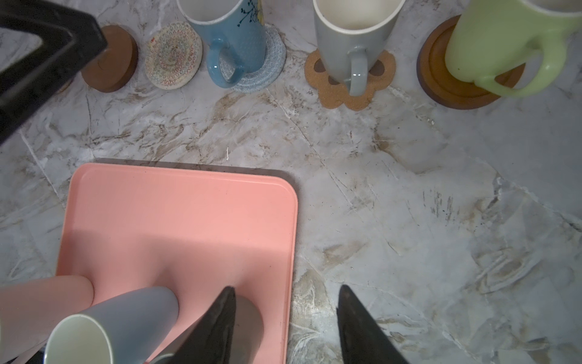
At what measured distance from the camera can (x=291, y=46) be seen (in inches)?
11.84

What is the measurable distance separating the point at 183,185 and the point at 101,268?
0.19 metres

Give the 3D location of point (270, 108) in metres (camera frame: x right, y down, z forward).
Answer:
(-0.025, -0.097, 0.298)

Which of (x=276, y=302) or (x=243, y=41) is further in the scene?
(x=276, y=302)

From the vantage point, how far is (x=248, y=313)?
25.4 cm

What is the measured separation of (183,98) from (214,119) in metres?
0.07

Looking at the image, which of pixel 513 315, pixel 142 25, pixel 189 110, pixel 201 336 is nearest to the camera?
pixel 201 336

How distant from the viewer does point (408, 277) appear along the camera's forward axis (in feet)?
0.80

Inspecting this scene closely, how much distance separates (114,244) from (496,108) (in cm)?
55.8

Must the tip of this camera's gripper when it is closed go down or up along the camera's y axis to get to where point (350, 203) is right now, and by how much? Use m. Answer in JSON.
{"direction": "up", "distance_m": 0.023}

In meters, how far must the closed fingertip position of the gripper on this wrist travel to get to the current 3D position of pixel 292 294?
0.20

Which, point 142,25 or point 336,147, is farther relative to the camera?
point 142,25

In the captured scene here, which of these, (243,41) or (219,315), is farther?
(243,41)

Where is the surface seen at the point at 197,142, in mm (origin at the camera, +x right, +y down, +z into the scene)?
(-139, -55, 316)

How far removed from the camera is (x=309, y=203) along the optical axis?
0.28 metres

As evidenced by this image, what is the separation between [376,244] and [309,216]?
0.289 ft

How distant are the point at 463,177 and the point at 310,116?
7.85 inches

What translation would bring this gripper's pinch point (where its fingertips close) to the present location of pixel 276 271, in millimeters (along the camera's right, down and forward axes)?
(-12, 64, 177)

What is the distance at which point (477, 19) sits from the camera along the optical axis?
18.3 cm

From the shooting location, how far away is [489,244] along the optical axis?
0.23 meters

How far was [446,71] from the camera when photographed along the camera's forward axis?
0.25m

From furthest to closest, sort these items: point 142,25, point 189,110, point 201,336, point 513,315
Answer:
point 142,25, point 189,110, point 513,315, point 201,336

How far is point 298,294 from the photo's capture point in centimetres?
26.6

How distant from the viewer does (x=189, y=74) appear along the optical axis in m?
0.32

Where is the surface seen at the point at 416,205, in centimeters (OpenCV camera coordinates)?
(15.8, 2.9, 24.9)

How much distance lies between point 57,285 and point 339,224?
398mm

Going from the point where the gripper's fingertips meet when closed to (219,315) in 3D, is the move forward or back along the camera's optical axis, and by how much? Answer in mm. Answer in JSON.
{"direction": "back", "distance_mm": 21}
